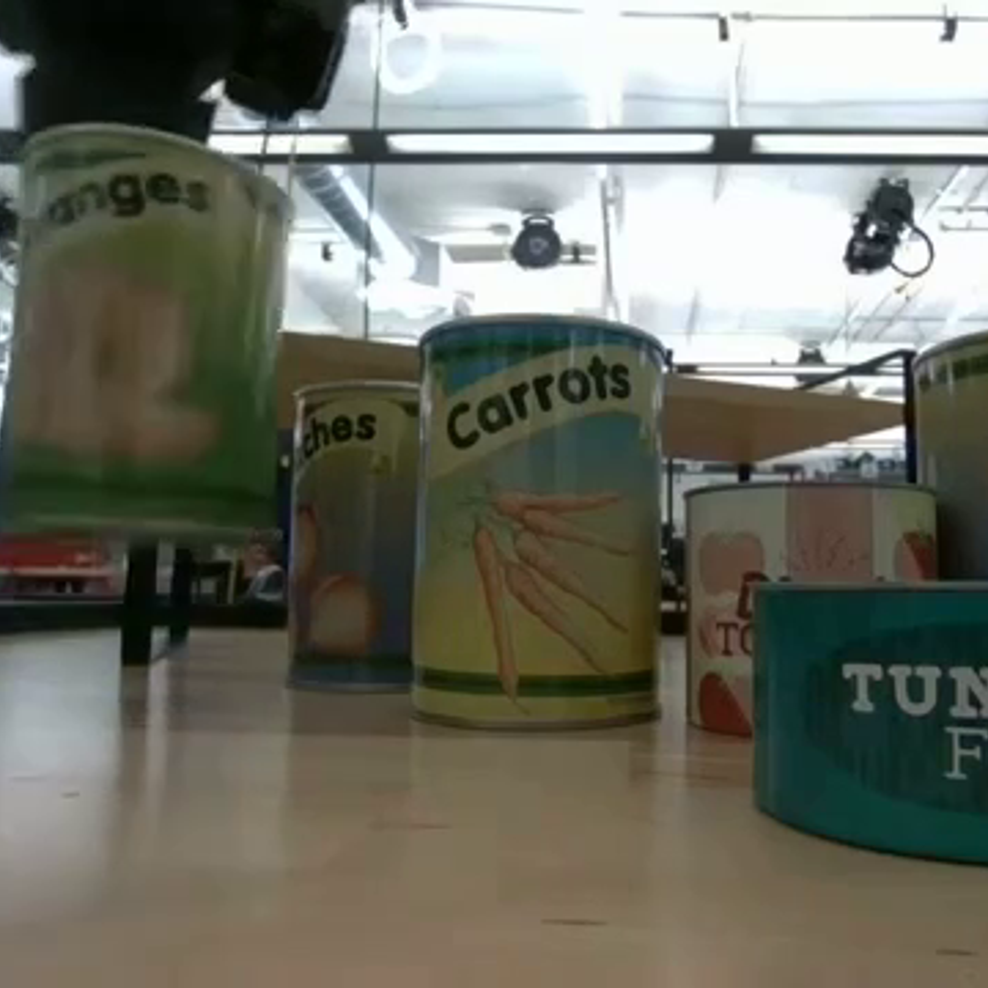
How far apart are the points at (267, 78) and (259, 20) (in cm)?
2.5
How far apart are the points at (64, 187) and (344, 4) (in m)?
0.14
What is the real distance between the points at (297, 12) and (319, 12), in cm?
0.8
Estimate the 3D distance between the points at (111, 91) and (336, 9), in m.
0.09
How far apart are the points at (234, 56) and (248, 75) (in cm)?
0.9
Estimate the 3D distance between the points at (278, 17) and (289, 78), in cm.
2.6
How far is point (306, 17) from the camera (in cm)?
33.0
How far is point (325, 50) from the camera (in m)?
0.34
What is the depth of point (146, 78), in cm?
28.4
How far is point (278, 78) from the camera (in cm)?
35.1
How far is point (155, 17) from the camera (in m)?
0.28
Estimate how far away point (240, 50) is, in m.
0.34
